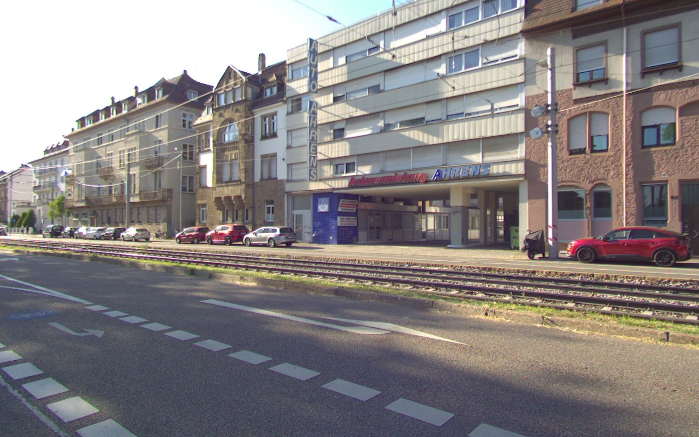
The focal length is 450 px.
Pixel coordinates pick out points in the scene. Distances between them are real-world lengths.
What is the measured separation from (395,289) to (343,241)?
24.6m

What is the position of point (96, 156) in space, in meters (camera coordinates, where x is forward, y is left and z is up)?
(63.83, 36.55, 8.67)

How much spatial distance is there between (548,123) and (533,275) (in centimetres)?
1370

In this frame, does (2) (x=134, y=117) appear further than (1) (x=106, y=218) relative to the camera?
No

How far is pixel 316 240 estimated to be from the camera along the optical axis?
3583 cm

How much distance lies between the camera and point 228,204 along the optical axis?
42504 millimetres

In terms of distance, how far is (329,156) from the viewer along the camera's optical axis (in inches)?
1370

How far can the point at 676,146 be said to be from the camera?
2132 cm

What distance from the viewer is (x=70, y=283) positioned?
10594mm

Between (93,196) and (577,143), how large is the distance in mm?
63552

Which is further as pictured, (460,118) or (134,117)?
(134,117)

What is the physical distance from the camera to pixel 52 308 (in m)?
7.59

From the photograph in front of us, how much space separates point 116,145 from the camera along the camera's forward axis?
59.6 m

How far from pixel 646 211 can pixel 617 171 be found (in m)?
2.25

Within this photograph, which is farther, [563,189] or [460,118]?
[460,118]

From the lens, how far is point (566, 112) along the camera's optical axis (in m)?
24.2

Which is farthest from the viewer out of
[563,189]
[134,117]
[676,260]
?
[134,117]

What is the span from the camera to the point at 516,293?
10172mm

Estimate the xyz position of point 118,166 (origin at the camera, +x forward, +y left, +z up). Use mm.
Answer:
(59441, 30972, 6803)

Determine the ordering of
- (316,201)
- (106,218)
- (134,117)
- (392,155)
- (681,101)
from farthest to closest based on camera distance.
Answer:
1. (106,218)
2. (134,117)
3. (316,201)
4. (392,155)
5. (681,101)

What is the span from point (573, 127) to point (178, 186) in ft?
139

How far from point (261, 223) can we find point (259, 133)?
784cm

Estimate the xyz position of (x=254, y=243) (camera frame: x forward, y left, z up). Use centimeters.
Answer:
(3352, 709, -183)
